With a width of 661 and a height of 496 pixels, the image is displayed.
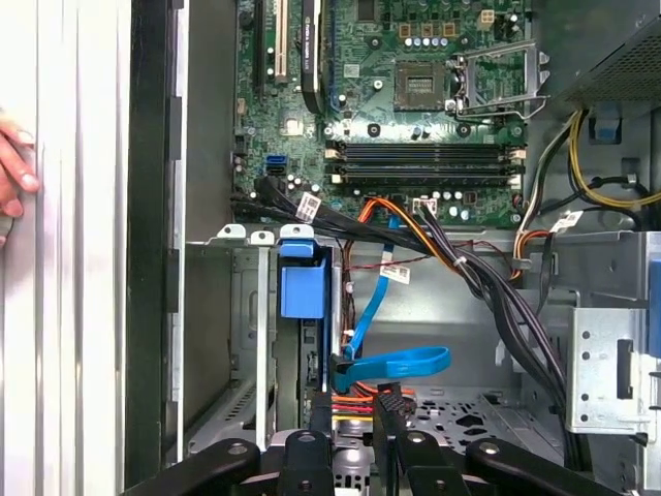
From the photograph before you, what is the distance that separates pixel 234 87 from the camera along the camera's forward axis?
35.8 cm

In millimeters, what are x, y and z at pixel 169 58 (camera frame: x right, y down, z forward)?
(-79, -98, 203)

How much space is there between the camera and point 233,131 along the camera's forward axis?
1.156 ft

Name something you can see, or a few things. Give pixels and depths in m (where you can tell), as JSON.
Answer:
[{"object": "blue data cable", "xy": [392, 362]}, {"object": "motherboard", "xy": [413, 93], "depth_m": 0.348}, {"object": "disk", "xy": [302, 290], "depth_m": 0.212}]

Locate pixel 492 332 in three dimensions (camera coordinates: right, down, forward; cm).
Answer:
(14.5, 6.9, 36.1)

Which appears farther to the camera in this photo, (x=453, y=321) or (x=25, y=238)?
(x=25, y=238)

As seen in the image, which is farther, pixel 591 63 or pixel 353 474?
pixel 591 63

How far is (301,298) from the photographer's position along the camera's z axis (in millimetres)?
212

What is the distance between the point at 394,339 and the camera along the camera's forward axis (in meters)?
0.368

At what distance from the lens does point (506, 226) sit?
0.350 m

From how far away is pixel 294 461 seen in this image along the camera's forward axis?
10.1 cm

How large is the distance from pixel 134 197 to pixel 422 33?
0.276 metres

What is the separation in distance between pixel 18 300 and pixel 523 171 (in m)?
0.475

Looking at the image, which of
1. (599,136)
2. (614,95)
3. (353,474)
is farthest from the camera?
(599,136)

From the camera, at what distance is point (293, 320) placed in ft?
0.711

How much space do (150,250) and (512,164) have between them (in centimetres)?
28.1

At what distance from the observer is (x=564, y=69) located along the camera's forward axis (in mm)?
292

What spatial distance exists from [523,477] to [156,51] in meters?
0.228
